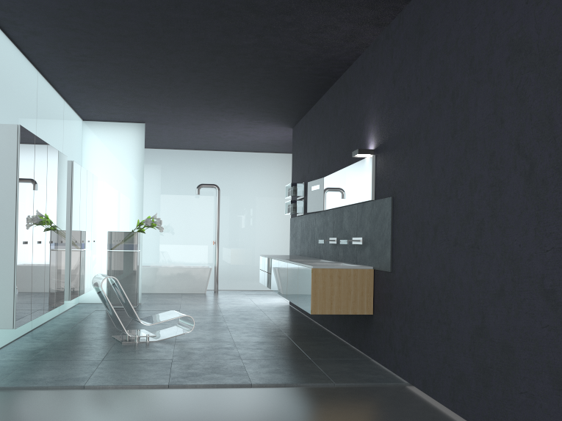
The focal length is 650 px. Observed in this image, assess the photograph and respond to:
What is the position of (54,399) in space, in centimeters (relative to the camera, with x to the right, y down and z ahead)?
(-192, 161, 546)

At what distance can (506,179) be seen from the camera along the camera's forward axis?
14.7 feet

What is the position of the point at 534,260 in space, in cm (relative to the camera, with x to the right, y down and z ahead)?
(158, 32, 407)

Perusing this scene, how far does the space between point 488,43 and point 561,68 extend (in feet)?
3.43

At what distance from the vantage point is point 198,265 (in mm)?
17453

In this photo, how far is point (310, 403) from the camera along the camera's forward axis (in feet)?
18.1

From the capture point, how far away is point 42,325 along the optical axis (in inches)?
390

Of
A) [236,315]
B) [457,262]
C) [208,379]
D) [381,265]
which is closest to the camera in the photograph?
[457,262]

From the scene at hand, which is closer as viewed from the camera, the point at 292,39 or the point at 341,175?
the point at 292,39

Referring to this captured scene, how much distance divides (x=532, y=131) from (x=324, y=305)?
12.5 ft

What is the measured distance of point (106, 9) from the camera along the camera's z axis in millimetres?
6979

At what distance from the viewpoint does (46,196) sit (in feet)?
27.5

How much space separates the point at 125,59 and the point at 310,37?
2.67m

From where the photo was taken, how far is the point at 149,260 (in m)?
17.3

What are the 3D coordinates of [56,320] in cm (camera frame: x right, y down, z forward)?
(-364, 179, 1047)

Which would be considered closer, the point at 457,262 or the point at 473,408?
the point at 473,408

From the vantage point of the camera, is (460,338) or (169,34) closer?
(460,338)

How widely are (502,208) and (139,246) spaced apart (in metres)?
9.65

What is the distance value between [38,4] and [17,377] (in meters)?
3.81

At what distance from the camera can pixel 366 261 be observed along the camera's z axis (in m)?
7.87

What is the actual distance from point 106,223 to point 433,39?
30.1 ft

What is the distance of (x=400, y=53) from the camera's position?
6.88 metres

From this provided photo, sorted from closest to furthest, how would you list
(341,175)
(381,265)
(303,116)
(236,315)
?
(381,265), (341,175), (236,315), (303,116)
